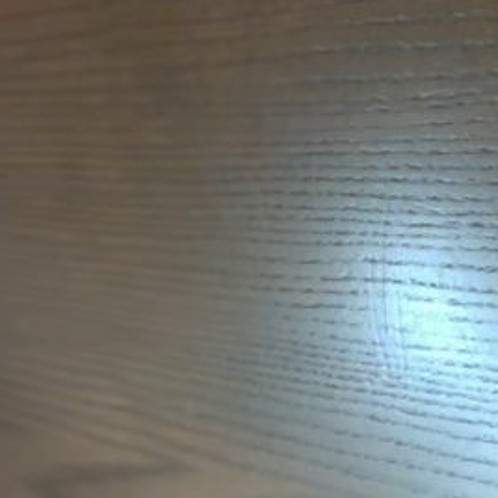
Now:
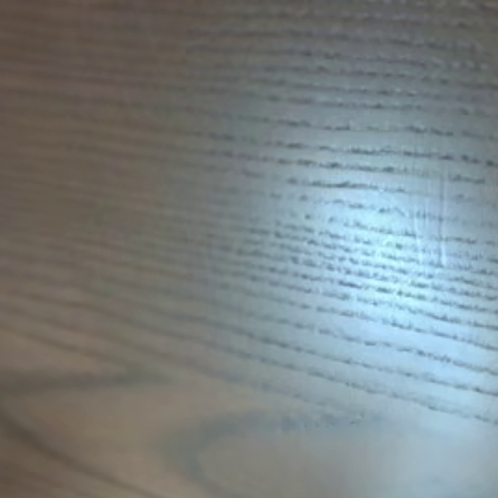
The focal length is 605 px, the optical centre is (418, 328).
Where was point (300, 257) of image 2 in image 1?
[291, 365]
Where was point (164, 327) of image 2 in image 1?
[188, 425]
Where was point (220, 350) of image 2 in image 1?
[234, 443]
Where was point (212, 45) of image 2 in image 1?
[207, 204]
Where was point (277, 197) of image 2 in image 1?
[268, 318]
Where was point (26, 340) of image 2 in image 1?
[79, 438]
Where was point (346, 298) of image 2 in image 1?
[332, 398]
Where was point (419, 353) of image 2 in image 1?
[397, 444]
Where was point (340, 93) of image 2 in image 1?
[308, 236]
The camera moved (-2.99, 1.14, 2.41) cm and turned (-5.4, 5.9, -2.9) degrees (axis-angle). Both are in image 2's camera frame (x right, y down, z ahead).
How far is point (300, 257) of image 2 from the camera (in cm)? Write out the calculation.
Match in image 1: (291, 365)
Lens distortion: small
Without the rotation = (291, 365) rotated by (5.4, -5.9, 2.9) degrees = (224, 300)
Parallax in x = 224 - 300 = -76 px
Pixels from centre = 224 - 418 = -194 px
Depth = (focal length · move right - pixels from centre · move ahead) / parallax = (605 · (-2.99) - (-194) · 2.41) / (-76) = (-1808.95 - (-467.54)) / (-76) = -1341.41 / (-76) = 17.7 cm
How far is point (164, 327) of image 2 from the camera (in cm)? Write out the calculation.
Match in image 1: (188, 425)
Lens distortion: small
Without the rotation = (188, 425) rotated by (5.4, -5.9, 2.9) degrees = (113, 357)
Parallax in x = 113 - 164 = -51 px
Pixels from centre = 113 - 418 = -305 px
Depth = (focal length · move right - pixels from centre · move ahead) / parallax = (605 · (-2.99) - (-305) · 2.41) / (-51) = (-1808.95 - (-735.05)) / (-51) = -1073.9 / (-51) = 21.1 cm
